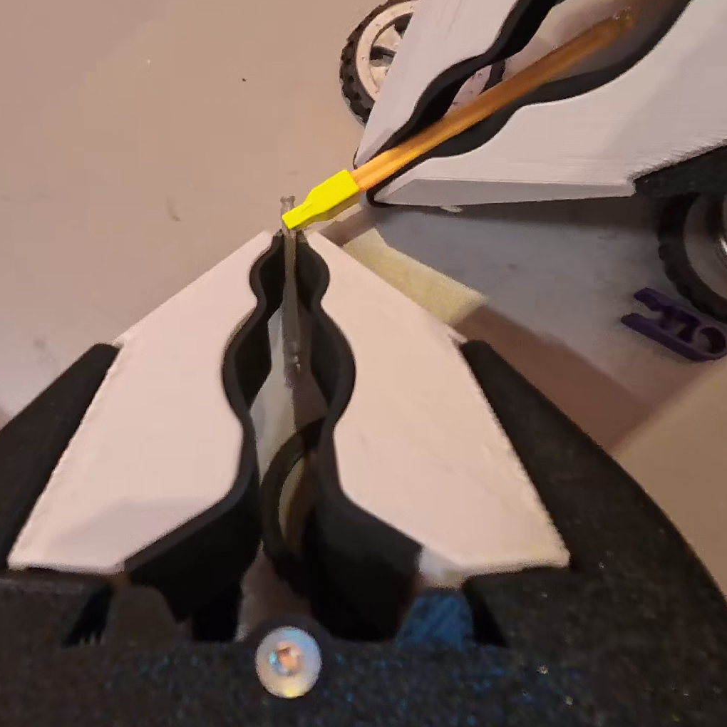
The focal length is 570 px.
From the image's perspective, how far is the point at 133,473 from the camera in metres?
0.07

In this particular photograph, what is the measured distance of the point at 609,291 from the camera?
0.16 m

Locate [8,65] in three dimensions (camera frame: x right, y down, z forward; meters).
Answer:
(-0.111, -0.094, 0.158)

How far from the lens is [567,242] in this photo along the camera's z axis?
6.34 inches

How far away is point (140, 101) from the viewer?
0.521ft

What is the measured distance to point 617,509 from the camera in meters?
0.07

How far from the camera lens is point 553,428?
85 mm

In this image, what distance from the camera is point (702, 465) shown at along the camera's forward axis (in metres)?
0.16

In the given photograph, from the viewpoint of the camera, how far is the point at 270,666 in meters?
0.06

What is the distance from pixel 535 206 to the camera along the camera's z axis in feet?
0.53

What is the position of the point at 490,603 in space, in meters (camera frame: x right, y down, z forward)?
(0.012, 0.024, 0.065)
